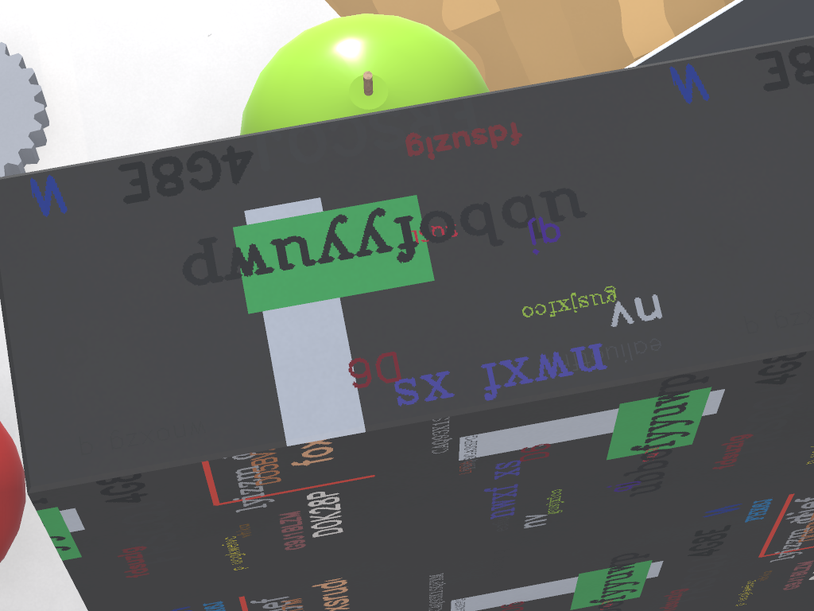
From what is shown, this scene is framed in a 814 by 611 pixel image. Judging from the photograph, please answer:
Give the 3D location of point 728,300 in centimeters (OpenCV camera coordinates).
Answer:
(5.4, -0.1, 40.6)

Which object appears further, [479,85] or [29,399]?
[479,85]

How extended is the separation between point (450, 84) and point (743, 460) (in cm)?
24.5

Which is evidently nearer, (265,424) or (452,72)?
(265,424)

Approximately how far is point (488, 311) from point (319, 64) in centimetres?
28.4

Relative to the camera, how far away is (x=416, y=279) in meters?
0.408

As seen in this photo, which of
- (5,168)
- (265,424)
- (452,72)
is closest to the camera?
(265,424)

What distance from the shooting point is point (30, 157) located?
73.7cm

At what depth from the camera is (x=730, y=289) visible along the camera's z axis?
1.335ft

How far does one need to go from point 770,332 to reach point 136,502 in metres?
0.110

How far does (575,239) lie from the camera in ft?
1.346

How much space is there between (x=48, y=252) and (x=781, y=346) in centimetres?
12.3

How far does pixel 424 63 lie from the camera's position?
0.679 metres

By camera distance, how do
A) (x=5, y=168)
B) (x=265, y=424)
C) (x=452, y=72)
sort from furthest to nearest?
(x=5, y=168)
(x=452, y=72)
(x=265, y=424)

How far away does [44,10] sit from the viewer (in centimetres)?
76.0

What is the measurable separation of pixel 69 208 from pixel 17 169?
0.325 meters

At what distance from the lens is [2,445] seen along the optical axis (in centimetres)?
66.6

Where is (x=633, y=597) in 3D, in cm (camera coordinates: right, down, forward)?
(5.0, 6.5, 54.4)

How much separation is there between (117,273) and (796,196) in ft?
0.378

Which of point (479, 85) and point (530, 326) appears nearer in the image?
point (530, 326)

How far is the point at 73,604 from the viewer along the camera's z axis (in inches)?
27.25

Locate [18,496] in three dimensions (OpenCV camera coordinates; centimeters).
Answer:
(-10.6, 5.2, 66.8)

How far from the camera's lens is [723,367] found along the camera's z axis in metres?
0.403
